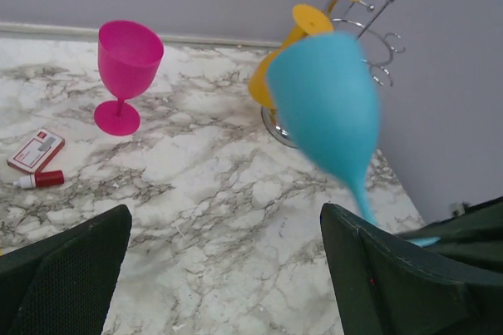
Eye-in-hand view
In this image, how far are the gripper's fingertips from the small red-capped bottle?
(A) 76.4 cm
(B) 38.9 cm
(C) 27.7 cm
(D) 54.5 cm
(B) 38.9 cm
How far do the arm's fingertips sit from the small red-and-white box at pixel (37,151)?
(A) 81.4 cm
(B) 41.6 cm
(B) 41.6 cm
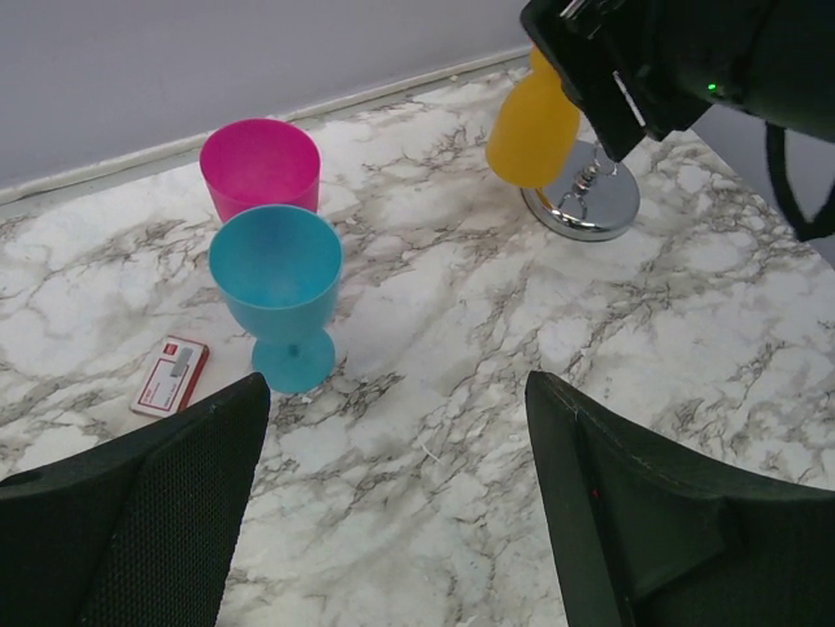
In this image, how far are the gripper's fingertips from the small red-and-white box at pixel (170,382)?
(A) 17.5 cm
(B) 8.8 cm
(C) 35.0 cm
(C) 35.0 cm
